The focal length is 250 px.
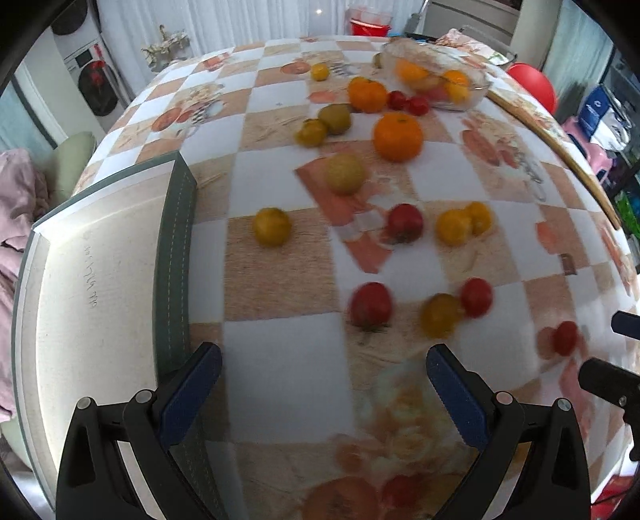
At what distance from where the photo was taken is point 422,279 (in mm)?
132

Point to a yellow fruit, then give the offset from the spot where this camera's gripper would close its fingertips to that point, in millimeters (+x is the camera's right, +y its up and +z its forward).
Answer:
(440, 315), offset (57, 15, -23)

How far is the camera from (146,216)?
0.486 ft

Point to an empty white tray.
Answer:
(92, 280)

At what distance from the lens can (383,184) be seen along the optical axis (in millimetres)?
158

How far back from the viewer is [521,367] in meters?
0.108

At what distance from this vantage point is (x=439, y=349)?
0.098 m

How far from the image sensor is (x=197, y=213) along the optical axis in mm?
153

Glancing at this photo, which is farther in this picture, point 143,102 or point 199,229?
point 143,102

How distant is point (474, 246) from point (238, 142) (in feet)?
0.653

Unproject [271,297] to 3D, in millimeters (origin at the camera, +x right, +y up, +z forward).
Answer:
(-27, -13, 130)

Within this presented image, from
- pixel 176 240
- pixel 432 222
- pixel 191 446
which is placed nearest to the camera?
pixel 191 446

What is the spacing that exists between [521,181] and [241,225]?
24.6 cm

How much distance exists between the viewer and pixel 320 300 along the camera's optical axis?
12.9 centimetres

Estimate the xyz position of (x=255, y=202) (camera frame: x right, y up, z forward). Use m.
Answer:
(-0.044, 0.047, 0.154)

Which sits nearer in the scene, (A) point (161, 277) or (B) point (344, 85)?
(A) point (161, 277)

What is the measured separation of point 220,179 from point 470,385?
19.4 cm

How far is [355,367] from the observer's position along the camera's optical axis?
0.116 metres

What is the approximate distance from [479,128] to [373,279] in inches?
8.63

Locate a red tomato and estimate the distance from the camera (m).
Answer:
(371, 306), 0.110 m
